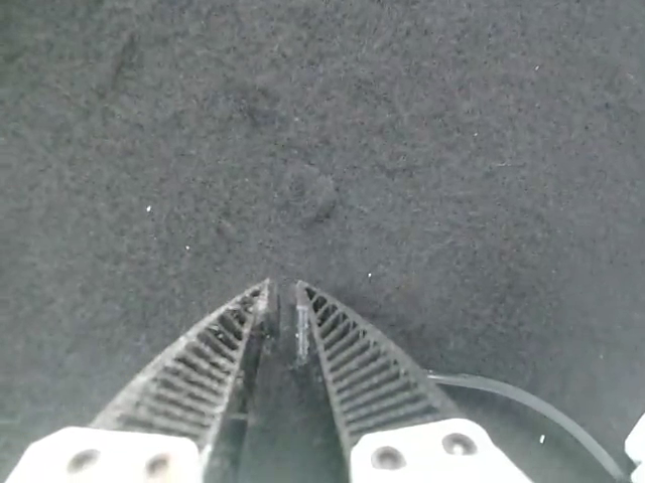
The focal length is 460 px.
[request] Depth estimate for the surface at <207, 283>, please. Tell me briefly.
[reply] Around 13.9cm.
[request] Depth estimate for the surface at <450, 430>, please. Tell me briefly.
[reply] Around 8.0cm.
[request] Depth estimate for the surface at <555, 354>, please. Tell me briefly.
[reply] Around 15.8cm.
